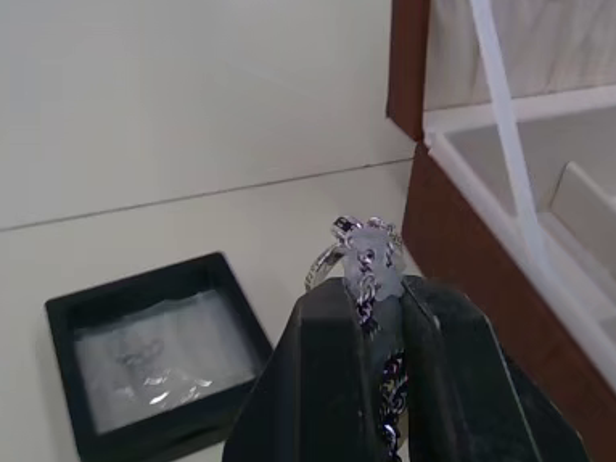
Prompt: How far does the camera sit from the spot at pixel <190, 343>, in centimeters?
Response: From the lens, the spot at pixel <190, 343> is about 22.8 centimeters away.

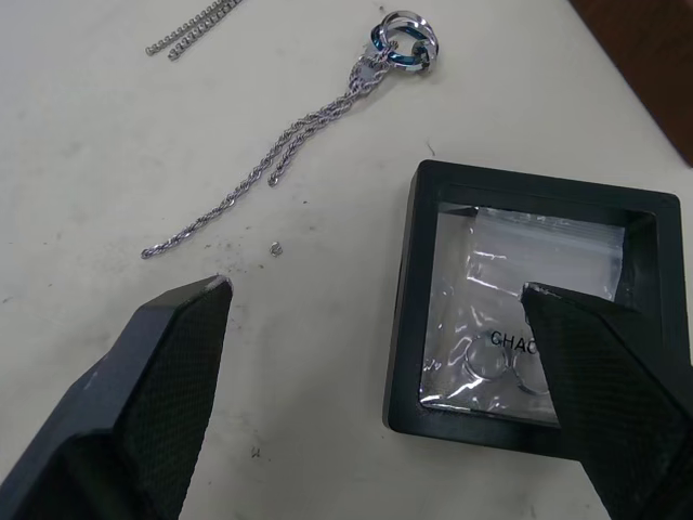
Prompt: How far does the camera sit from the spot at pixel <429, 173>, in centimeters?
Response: From the lens, the spot at pixel <429, 173> is about 11.0 centimeters away.

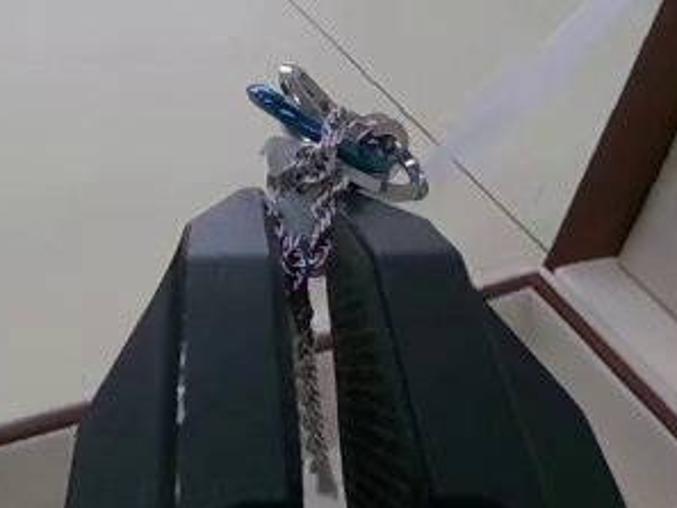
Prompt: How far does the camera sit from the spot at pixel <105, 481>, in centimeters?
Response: From the lens, the spot at pixel <105, 481> is about 6.6 centimeters away.

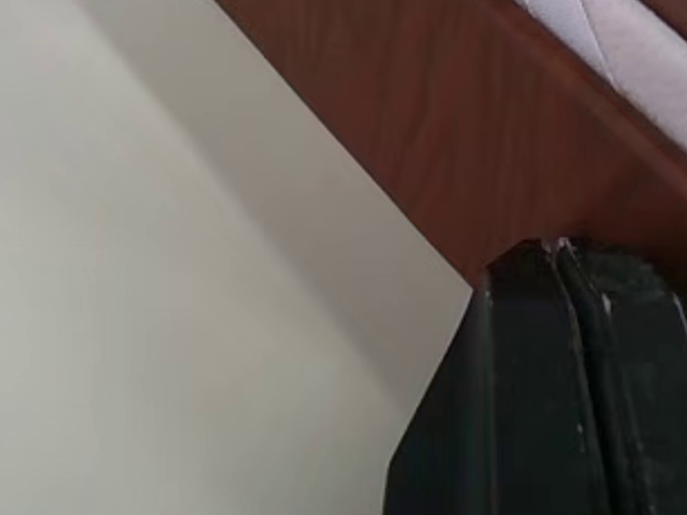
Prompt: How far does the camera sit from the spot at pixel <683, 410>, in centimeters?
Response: From the lens, the spot at pixel <683, 410> is about 6.3 centimeters away.

